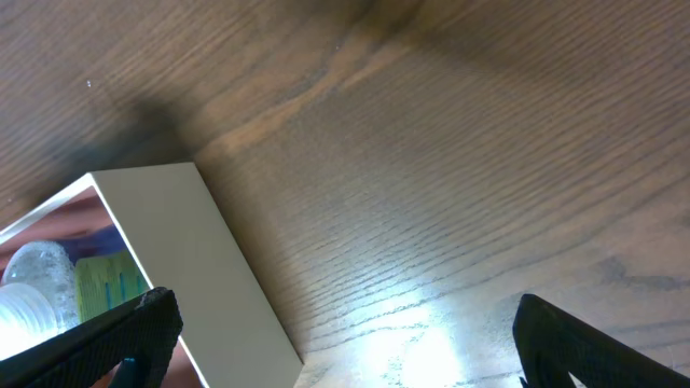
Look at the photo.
lateral correction for the white cap located at (27, 314) = left
fingertips to the white cap located at (27, 314) along approach axis (cm) = 6.4
